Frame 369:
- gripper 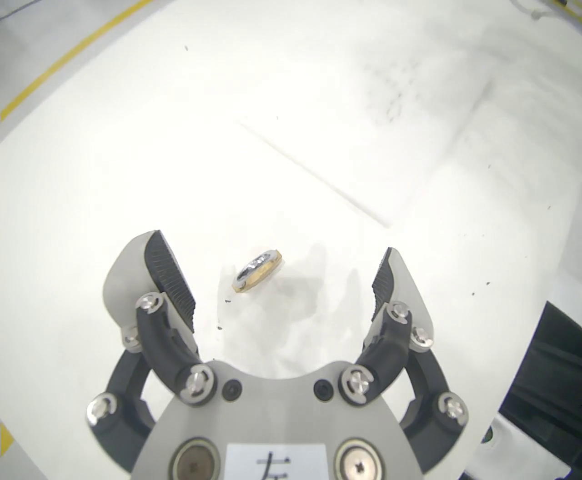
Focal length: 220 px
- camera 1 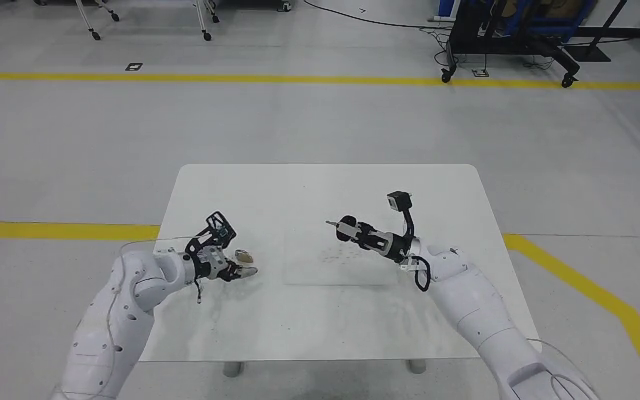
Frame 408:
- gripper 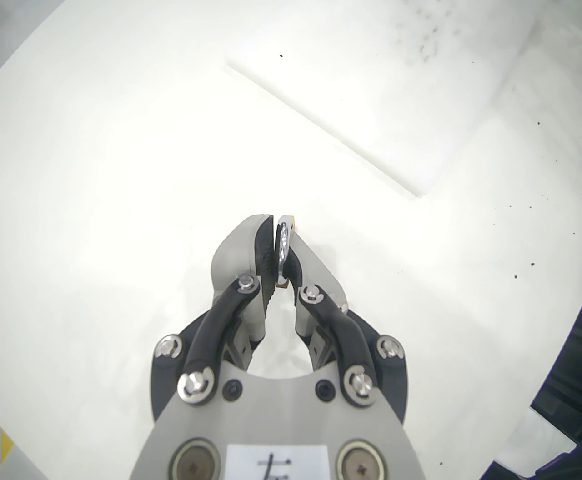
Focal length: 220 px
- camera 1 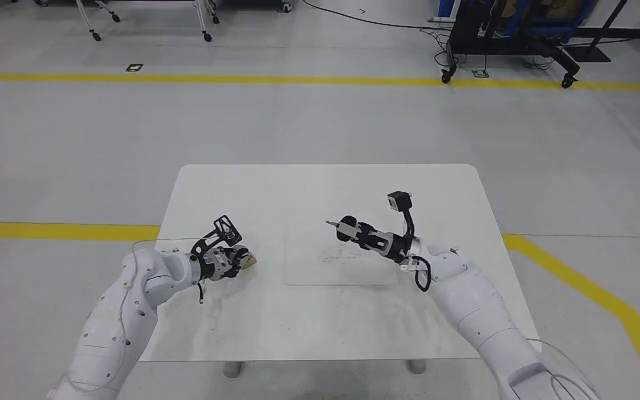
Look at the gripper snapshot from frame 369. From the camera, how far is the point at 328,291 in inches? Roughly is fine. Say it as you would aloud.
eight inches

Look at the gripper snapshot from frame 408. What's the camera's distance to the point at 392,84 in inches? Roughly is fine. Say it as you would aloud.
six inches

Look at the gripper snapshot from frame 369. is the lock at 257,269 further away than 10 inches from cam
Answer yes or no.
no

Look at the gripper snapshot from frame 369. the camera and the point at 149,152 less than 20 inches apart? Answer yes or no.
yes

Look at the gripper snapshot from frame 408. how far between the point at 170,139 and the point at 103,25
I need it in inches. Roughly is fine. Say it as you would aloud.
six inches

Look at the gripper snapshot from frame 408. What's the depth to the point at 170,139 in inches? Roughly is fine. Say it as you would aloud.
six inches

